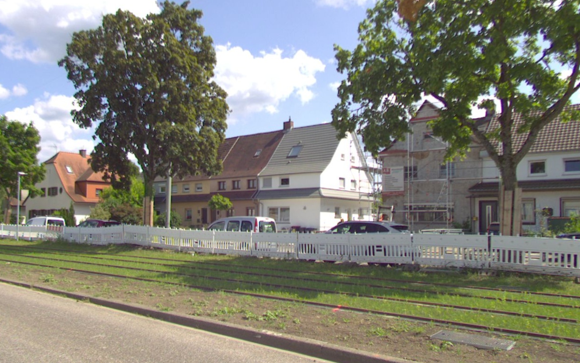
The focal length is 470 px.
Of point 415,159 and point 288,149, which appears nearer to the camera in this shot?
point 415,159

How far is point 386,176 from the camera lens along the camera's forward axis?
3399 cm

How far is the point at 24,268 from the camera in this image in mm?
13576

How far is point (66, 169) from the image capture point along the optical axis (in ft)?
188

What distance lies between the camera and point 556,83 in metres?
16.3

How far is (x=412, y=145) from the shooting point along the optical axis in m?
34.0

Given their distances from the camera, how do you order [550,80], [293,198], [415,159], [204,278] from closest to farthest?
[204,278], [550,80], [415,159], [293,198]

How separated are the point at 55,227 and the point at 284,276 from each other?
2076 centimetres

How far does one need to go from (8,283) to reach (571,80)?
15.5 m

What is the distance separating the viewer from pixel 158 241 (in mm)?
21660

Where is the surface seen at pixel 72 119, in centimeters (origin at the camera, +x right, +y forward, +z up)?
(-1205, 2508, 333)

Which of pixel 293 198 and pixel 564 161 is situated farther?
pixel 293 198

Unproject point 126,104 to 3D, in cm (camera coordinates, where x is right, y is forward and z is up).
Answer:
(-857, 2397, 391)

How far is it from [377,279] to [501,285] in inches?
111

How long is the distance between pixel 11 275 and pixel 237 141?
38.5 m

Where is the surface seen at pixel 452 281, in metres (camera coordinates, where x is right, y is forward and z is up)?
(4.13, 12.32, -2.49)

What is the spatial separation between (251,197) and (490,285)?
31.6 meters

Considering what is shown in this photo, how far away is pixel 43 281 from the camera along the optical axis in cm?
1054

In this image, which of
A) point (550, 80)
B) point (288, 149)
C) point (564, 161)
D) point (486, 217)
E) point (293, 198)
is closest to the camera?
point (550, 80)

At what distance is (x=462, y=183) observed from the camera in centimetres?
3214

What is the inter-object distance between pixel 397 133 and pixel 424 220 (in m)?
23.8

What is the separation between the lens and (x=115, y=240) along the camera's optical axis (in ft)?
78.2
